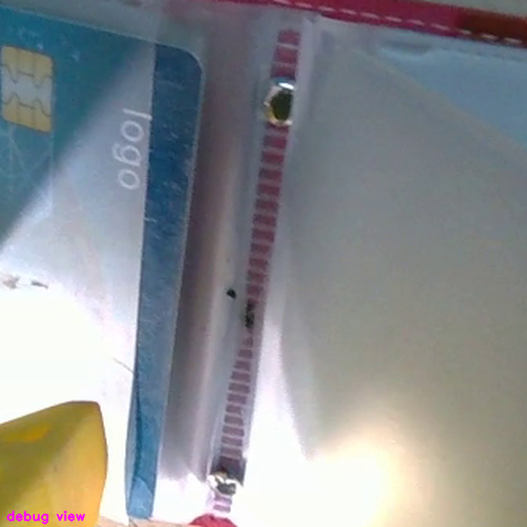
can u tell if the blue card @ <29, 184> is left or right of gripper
Left.

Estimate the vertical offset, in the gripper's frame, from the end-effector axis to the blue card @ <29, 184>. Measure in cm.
Up: 3.2 cm.

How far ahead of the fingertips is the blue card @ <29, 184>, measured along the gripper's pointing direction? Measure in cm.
Roughly 2.1 cm.

